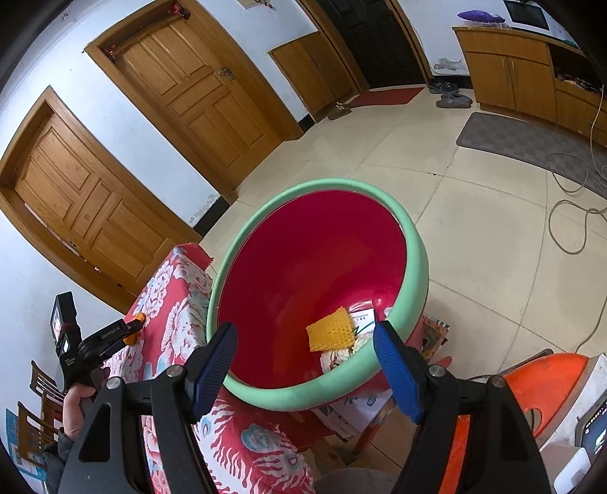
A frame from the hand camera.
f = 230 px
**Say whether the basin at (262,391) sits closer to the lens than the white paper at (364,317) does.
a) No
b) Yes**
b

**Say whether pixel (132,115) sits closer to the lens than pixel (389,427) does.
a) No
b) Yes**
a

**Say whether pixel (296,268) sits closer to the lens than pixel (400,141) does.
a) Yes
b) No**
a

